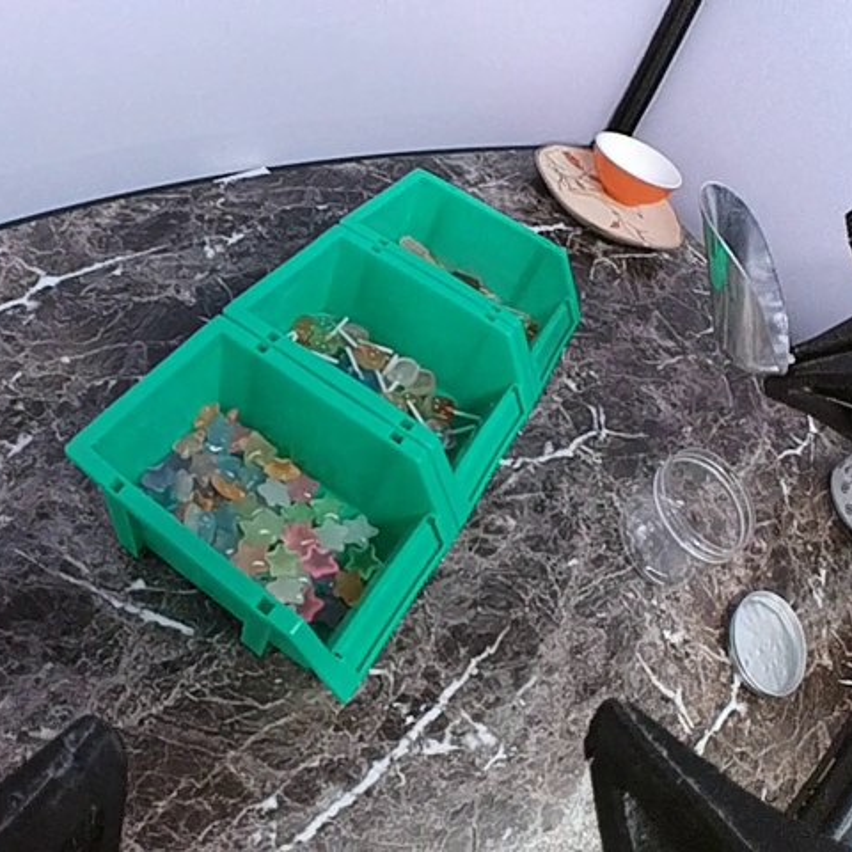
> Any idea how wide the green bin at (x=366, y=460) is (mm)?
approximately 126 millimeters
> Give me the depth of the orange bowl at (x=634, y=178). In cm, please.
approximately 60.1 centimeters
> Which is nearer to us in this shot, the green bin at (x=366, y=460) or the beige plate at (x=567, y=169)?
the green bin
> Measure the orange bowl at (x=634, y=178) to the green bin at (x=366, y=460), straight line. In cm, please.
approximately 51.4 centimeters
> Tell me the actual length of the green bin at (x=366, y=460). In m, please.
approximately 0.186 meters
